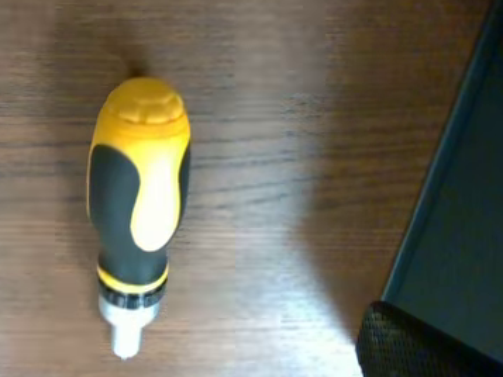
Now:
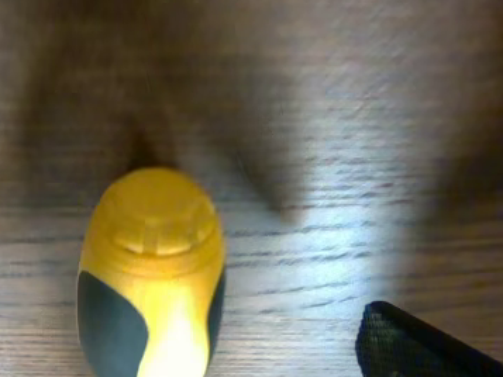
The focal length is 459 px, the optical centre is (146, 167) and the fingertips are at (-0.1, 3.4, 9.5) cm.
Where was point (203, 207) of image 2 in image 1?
[176, 99]
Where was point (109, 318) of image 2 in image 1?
[112, 175]
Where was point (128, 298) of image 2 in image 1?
[127, 155]
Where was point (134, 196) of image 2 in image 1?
[130, 90]
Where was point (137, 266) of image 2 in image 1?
[134, 131]
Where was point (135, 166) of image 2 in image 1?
[130, 77]
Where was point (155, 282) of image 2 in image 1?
[146, 141]
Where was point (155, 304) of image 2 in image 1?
[145, 158]
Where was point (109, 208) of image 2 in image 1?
[114, 98]
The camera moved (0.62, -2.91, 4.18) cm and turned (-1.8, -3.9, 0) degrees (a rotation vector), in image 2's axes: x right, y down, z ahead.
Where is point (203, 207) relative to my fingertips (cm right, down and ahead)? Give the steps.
In image 1: (176, 99)
Lens distortion: small
With the camera's turn undone = (176, 99) rotated by (1.8, 3.9, 0) degrees = (208, 84)
Shift in y = 84 - 207 = -123 px
Pixels from centre = 84 - 167 = -83 px
Depth = (focal length * move down - pixels from centre * move ahead) / shift = (459 * (-2.91) - (-83) * 4.18) / (-123) = (-1335.69 - (-346.94)) / (-123) = -988.75 / (-123) = 8.0 cm
Right of the camera = (x - centre x) * depth / focal length = (203 - 146) * 8.0 / 459 = 1.0 cm
Down from the camera = (y - centre y) * depth / focal length = (207 - 167) * 8.0 / 459 = 0.7 cm
From the fingertips = (right, down, depth) - fingertips = (1.0, 0.7, 8.0) - (-0.1, 3.4, 9.5) = (1.1, -2.7, -1.5) cm
Between the fingers? no
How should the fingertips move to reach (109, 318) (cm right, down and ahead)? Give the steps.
In image 1: (112, 175)
Lens distortion: small
With the camera's turn undone = (112, 175) rotated by (1.8, 3.9, 0) degrees = (143, 161)
Shift in y = 161 - 318 = -157 px
Pixels from centre = 161 - 167 = -6 px
Depth = (focal length * move down - pixels from centre * move ahead) / shift = (459 * (-2.91) - (-6) * 4.18) / (-157) = (-1335.69 - (-25.08)) / (-157) = -1310.61 / (-157) = 8.3 cm
Right of the camera = (x - centre x) * depth / focal length = (109 - 146) * 8.3 / 459 = -0.7 cm
Down from the camera = (y - centre y) * depth / focal length = (318 - 167) * 8.3 / 459 = 2.7 cm
From the fingertips = (right, down, depth) - fingertips = (-0.7, 2.7, 8.3) - (-0.1, 3.4, 9.5) = (-0.6, -0.7, -1.2) cm
Between the fingers? maybe
